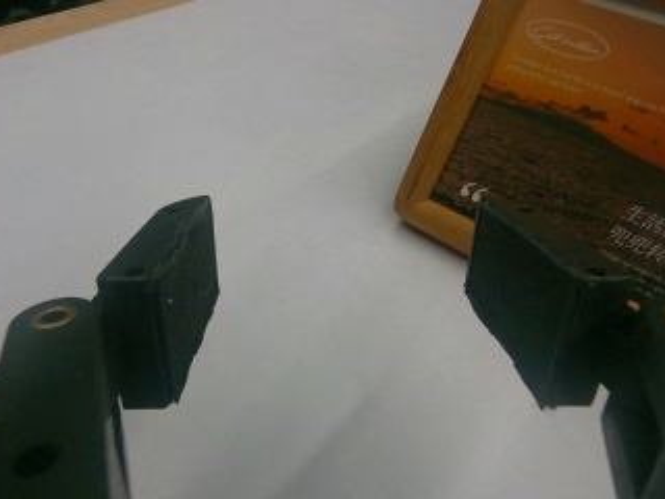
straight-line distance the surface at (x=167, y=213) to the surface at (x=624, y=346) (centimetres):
8.9
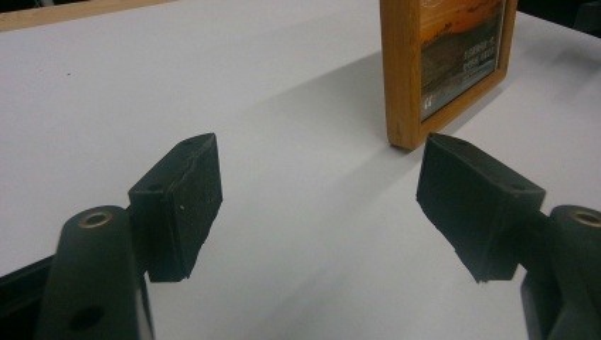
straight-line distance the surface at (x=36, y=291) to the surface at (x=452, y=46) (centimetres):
25.3
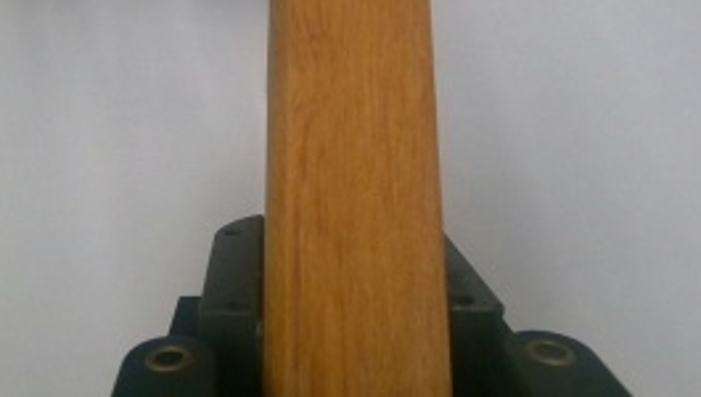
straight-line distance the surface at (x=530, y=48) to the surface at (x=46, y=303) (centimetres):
23.9
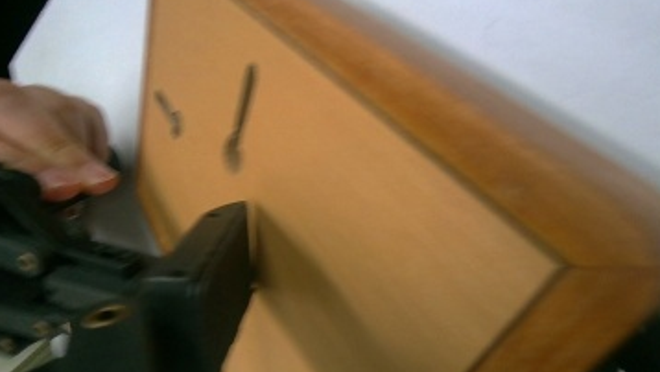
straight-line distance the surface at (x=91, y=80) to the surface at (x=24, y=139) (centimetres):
17.3
